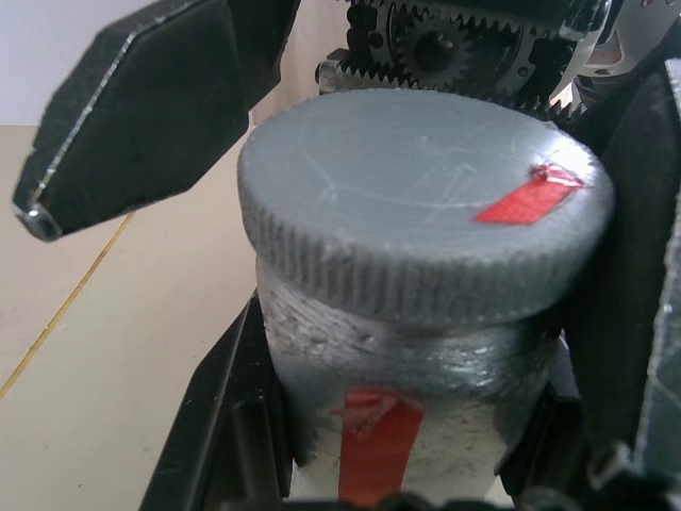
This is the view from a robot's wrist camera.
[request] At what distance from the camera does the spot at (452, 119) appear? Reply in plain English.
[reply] The distance from the camera to the spot at (452, 119) is 6.1 centimetres.
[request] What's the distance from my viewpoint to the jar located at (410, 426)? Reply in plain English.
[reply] Looking through the camera, the jar located at (410, 426) is about 5.7 centimetres away.
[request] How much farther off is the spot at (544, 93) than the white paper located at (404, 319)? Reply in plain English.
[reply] I can't find the white paper in this picture.
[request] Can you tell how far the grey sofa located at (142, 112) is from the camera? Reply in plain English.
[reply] I can't spot any grey sofa.
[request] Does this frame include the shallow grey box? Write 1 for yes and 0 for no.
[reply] 0
